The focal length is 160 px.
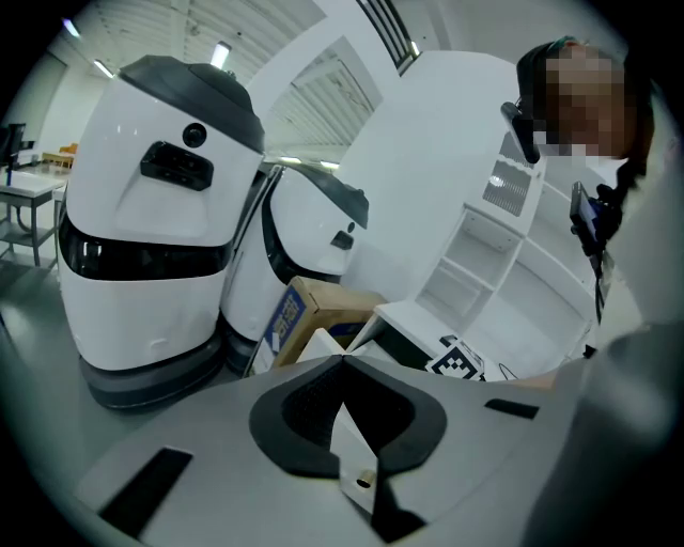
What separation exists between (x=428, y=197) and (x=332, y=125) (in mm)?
2648

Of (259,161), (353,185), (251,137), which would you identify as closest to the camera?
(251,137)

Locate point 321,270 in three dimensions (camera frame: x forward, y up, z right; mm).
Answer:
(720, 19, -89)

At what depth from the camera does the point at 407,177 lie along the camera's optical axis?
95.9 centimetres

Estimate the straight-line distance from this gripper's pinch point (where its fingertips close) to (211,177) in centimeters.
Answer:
45.6

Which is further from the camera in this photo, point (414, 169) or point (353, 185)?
point (353, 185)

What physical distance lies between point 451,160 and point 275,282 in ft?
4.121

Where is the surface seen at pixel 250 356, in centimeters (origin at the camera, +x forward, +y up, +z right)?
(63.8, -37.4, -41.4)

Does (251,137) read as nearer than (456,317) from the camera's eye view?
Yes

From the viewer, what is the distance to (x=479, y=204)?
0.521m

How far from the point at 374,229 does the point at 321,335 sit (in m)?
0.980

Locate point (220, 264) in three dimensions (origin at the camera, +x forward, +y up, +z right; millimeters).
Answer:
(450, 34, -388)

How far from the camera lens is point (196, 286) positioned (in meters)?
0.385

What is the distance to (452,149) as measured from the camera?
0.786 meters

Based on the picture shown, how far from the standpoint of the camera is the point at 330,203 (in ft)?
1.935

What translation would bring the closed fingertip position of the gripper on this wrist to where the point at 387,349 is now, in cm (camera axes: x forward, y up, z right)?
(33.3, -16.9, 13.0)

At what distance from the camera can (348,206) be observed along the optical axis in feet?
2.152

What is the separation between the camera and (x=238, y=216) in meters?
0.452

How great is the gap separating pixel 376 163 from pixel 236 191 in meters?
1.120

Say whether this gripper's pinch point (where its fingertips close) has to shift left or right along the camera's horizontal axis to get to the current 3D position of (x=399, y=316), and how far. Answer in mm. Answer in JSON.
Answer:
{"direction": "right", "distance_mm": 147}

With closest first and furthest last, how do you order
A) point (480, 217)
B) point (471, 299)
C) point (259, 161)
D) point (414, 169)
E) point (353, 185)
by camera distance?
point (259, 161) → point (480, 217) → point (471, 299) → point (414, 169) → point (353, 185)

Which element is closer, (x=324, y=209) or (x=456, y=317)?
(x=324, y=209)

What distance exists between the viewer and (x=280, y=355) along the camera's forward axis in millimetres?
456

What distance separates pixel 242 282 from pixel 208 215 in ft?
1.191

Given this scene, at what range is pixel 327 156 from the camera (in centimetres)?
343.7

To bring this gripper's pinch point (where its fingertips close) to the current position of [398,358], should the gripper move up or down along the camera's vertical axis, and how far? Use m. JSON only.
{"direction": "down", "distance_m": 0.191}

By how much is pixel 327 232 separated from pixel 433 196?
73.3 cm
